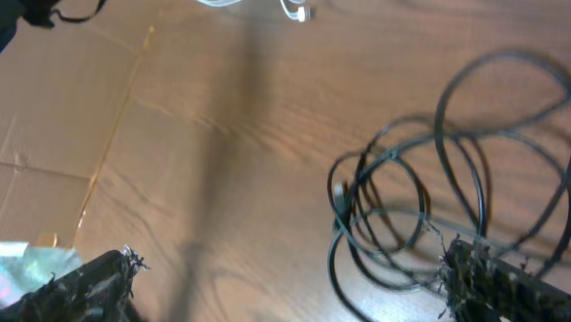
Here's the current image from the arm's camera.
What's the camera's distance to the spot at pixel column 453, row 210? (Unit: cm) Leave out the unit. 30.4
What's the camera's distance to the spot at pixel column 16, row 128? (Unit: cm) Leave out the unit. 73.4
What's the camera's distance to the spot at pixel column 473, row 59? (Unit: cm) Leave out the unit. 32.6
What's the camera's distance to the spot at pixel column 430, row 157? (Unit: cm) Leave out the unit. 32.9
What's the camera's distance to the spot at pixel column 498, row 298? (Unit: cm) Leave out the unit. 7.2
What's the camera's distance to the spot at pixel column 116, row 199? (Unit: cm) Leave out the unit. 77.3
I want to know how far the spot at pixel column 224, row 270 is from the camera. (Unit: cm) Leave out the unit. 47.7
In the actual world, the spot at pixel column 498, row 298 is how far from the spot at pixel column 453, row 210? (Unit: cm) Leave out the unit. 25.8
